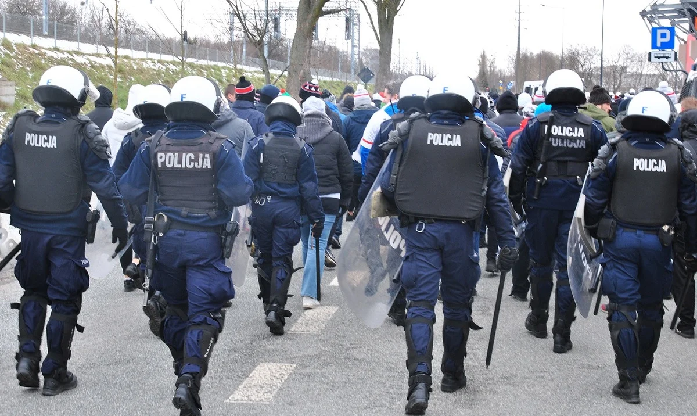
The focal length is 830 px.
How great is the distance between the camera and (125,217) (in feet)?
17.6

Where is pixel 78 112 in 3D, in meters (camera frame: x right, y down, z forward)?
(-1.72, -0.61, 5.29)

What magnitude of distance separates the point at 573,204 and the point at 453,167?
1.60 meters

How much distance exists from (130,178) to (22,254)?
0.89m

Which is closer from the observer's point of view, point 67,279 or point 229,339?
point 67,279

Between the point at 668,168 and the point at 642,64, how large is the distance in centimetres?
6203

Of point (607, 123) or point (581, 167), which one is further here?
point (607, 123)

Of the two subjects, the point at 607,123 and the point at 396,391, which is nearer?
the point at 396,391

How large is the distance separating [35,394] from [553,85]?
418cm

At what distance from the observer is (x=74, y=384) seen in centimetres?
529

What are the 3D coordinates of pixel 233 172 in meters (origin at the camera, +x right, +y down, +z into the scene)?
(-0.67, -0.21, 4.79)

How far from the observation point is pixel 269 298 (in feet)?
23.1

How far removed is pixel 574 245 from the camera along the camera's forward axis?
571 cm

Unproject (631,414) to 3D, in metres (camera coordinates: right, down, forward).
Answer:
(1.66, 1.21, 4.88)

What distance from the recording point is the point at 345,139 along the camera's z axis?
11016 millimetres

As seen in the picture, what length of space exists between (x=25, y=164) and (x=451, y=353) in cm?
289

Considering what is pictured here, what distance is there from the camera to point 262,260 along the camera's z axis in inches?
278

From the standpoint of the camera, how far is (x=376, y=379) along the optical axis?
5.51m

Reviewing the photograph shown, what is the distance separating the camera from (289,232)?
22.5ft

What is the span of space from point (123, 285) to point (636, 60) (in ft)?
202

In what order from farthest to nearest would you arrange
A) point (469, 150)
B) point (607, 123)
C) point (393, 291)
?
1. point (607, 123)
2. point (393, 291)
3. point (469, 150)

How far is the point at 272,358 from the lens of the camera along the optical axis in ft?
19.7

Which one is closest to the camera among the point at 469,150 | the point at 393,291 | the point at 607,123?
the point at 469,150
